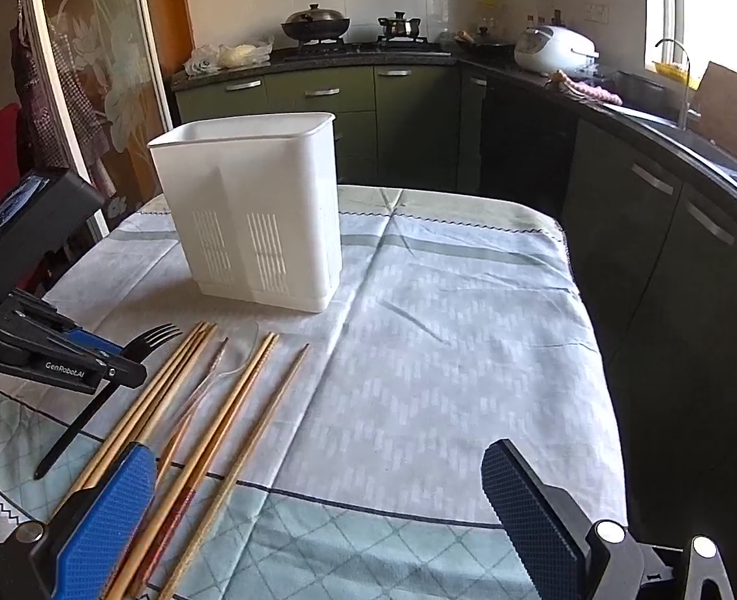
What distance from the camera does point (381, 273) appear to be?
0.385m

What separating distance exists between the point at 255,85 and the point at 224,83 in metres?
0.141

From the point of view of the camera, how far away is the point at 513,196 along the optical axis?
1.379 m

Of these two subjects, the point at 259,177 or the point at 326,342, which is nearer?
the point at 259,177

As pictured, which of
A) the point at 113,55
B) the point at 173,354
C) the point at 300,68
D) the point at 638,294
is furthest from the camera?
the point at 300,68

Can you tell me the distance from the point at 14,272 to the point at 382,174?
187.4cm

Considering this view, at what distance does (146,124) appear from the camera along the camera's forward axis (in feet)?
4.097

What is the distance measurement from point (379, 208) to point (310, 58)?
143.3cm

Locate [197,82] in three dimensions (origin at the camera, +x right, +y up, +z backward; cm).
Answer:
(-69.9, 96.9, -145.4)

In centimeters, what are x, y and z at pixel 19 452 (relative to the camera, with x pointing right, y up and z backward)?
(-28.1, -11.9, -21.7)

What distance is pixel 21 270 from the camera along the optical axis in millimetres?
136

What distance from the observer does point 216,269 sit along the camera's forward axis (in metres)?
0.339

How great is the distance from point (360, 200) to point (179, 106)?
1473 mm

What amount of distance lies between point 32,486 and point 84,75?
1.113 metres

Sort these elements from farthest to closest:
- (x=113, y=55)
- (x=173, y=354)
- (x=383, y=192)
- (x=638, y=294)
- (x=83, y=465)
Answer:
(x=113, y=55) > (x=638, y=294) > (x=383, y=192) > (x=173, y=354) > (x=83, y=465)

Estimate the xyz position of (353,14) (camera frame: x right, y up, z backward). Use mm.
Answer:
(-19, 1560, -1793)

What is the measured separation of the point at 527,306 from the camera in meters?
0.348

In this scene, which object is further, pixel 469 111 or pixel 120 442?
pixel 469 111

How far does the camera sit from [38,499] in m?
0.189

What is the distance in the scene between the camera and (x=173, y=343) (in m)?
0.317

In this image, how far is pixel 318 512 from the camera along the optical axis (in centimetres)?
20.8

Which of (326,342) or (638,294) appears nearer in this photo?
(326,342)

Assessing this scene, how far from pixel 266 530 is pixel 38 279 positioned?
4.524ft
